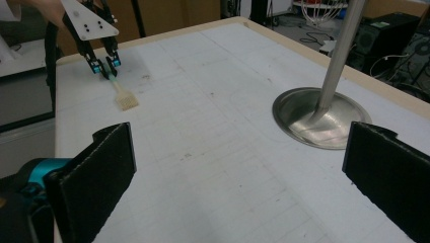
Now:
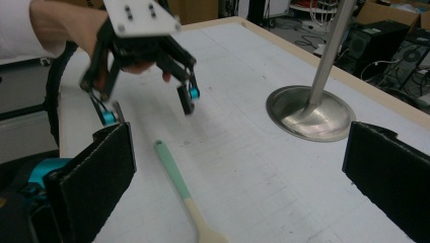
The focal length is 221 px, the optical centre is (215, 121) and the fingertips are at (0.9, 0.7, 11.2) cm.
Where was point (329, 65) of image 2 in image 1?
[340, 65]
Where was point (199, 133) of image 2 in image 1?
[200, 144]
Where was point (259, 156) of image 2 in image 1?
[266, 168]
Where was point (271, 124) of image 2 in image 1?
[278, 131]
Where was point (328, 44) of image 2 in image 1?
[339, 42]
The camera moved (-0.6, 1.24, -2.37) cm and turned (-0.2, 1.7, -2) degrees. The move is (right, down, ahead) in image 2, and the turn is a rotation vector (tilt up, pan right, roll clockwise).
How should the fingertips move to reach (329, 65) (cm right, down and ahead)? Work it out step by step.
In image 1: (340, 65)
Lens distortion: small
With the camera's turn undone = (340, 65) rotated by (0.2, -1.7, 2) degrees = (333, 69)
Shift in x = 333 - 329 = 4 px, too small to triangulate
Depth ≈ 31.2 cm
Right of the camera = (x - centre x) · depth / focal length = (329 - 215) · 31.2 / 221 = 16.1 cm
Down from the camera = (y - centre y) · depth / focal length = (65 - 121) · 31.2 / 221 = -7.9 cm
From the fingertips = (right, down, depth) - fingertips = (16.1, -7.9, 31.2) - (0.9, 0.7, 11.2) = (15.2, -8.6, 20.0) cm
Between the fingers? no
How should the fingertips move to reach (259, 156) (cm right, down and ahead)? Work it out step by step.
In image 1: (266, 168)
Lens distortion: small
With the camera's turn undone = (266, 168) rotated by (0.2, -1.7, 2) degrees = (257, 169)
Shift in y = 169 - 156 = 13 px
Pixels from centre = 169 - 121 = 48 px
Depth = (focal length · move down - pixels from centre · move ahead) / shift = (221 · 1.24 - 48 · (-2.37)) / 13 = (274.04 - (-113.76)) / 13 = 387.8 / 13 = 29.8 cm
Right of the camera = (x - centre x) · depth / focal length = (259 - 215) · 29.8 / 221 = 5.9 cm
Down from the camera = (y - centre y) · depth / focal length = (156 - 121) · 29.8 / 221 = 4.7 cm
From the fingertips = (right, down, depth) - fingertips = (5.9, 4.7, 29.8) - (0.9, 0.7, 11.2) = (5.0, 4.0, 18.6) cm
Between the fingers? no
